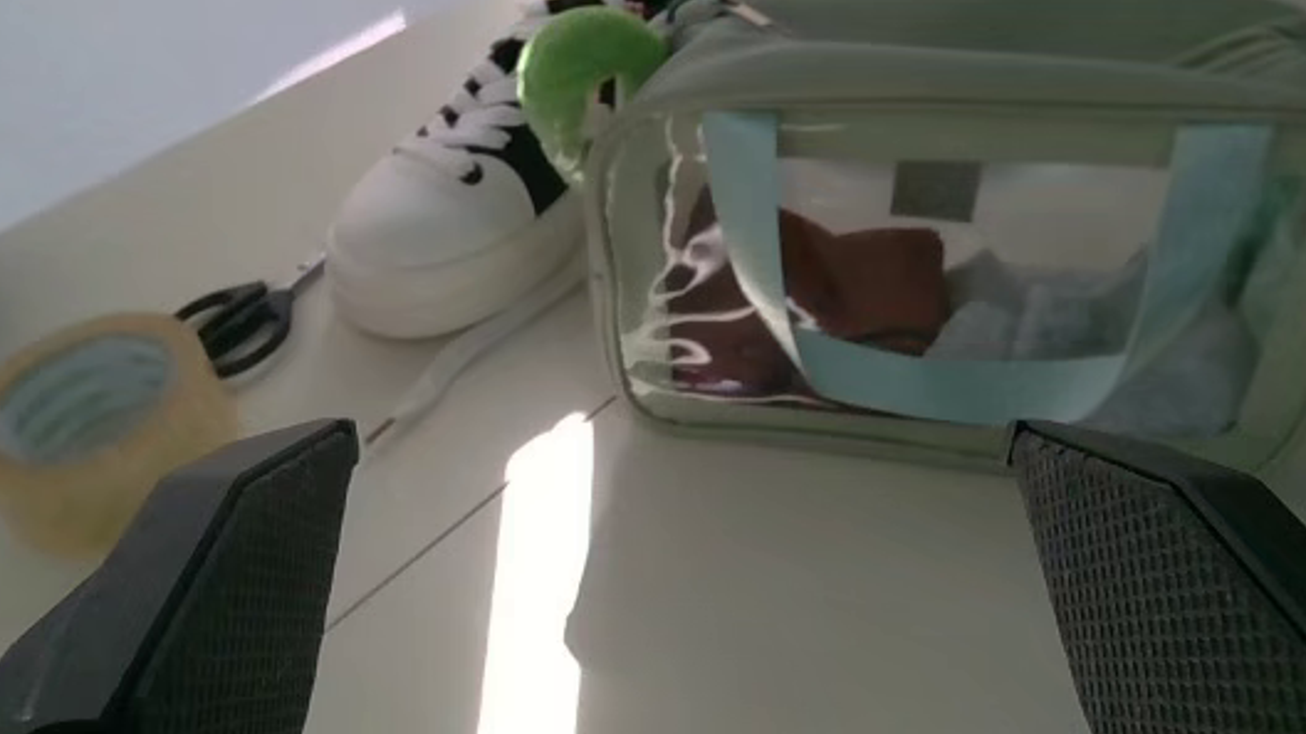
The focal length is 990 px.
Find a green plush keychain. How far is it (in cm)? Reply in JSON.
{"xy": [597, 45], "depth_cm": 32.7}
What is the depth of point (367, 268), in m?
0.437
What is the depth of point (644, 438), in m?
0.405
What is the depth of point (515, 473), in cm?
39.9
